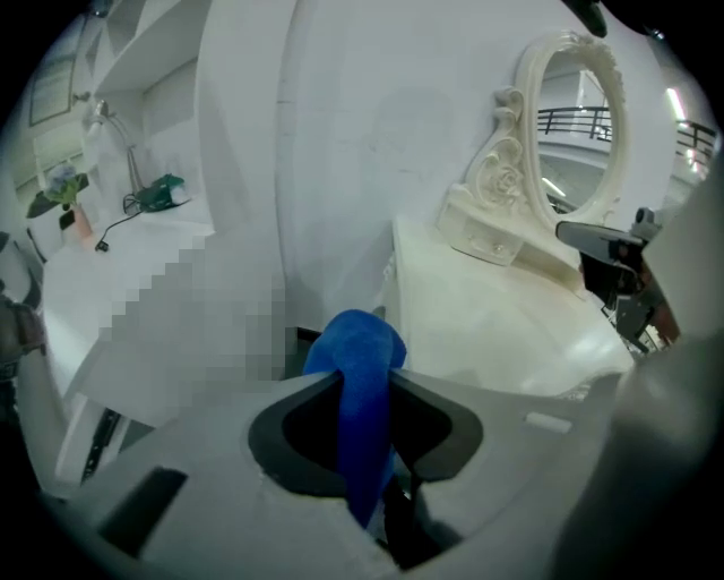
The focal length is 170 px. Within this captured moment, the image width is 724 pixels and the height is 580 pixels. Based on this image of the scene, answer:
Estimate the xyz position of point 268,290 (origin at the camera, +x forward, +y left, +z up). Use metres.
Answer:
(0.541, 0.316, -0.010)

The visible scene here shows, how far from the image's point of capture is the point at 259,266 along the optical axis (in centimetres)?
45.7

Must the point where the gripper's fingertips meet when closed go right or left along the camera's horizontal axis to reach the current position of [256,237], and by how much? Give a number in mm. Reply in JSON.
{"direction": "left", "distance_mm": 290}

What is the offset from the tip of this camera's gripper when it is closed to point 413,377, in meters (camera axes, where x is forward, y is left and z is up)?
(-0.018, -0.023, 0.000)

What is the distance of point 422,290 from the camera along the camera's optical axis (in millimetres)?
239

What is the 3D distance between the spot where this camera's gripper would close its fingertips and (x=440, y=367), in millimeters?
93

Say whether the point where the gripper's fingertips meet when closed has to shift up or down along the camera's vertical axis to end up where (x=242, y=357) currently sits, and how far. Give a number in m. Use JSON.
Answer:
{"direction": "down", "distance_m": 0.159}

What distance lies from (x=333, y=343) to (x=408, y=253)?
250mm

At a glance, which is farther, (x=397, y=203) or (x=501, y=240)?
(x=397, y=203)

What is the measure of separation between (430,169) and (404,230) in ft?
0.61

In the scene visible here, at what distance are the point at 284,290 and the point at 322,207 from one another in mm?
378

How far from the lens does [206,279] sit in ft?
0.89

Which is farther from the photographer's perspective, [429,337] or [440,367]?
[429,337]

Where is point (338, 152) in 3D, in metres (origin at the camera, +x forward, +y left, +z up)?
(0.366, 0.057, 0.344)

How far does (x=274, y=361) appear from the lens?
675mm

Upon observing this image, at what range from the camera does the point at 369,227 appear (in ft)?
1.61

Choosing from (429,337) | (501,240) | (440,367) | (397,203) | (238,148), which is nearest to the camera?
(440,367)

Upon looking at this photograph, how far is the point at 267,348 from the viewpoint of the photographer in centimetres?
60.0

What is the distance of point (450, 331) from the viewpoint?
0.19 meters

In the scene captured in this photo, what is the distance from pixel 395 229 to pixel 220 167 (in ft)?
1.29

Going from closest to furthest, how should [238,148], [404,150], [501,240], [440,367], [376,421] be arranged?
[376,421] → [440,367] → [238,148] → [501,240] → [404,150]

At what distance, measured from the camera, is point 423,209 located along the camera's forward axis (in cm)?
43.8

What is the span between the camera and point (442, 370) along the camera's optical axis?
0.510ft

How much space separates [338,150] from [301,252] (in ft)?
1.12

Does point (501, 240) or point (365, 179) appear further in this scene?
point (365, 179)

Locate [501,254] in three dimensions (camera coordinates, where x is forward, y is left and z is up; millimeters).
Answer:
(330, -328, 78)

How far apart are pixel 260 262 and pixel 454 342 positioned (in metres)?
0.51
